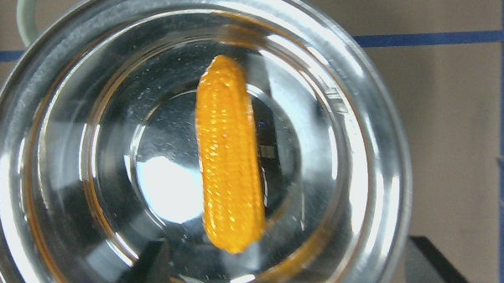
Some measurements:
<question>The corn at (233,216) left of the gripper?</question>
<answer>Yes</answer>
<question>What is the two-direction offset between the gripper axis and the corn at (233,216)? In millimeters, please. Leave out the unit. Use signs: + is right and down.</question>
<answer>(-26, 21)</answer>
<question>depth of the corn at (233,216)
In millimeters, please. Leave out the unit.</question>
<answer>252</answer>
